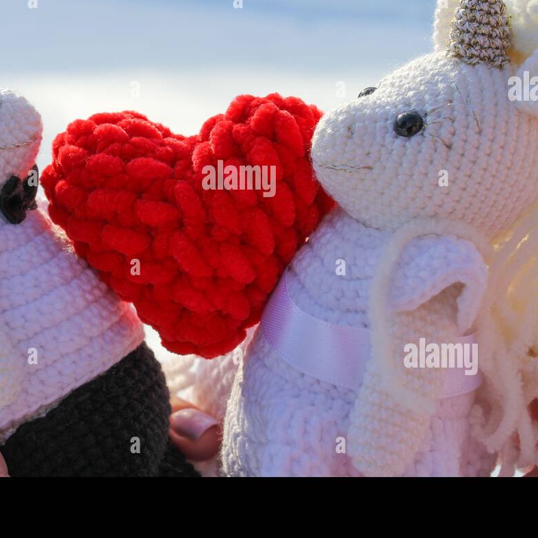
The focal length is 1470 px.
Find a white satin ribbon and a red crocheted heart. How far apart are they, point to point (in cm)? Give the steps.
White satin ribbon: at (335, 348), depth ≈ 38.7 cm
Red crocheted heart: at (185, 217), depth ≈ 39.6 cm
Gap in the image plane ≈ 5.2 cm
Depth gap = 39.6 - 38.7 = 0.9 cm
Distance = √(gap in the image plane² + depth gap²) = √(5.2² + 0.9²) = 5.3 cm
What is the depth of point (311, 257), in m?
0.401
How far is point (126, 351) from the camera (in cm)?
41.3
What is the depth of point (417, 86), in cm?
39.3
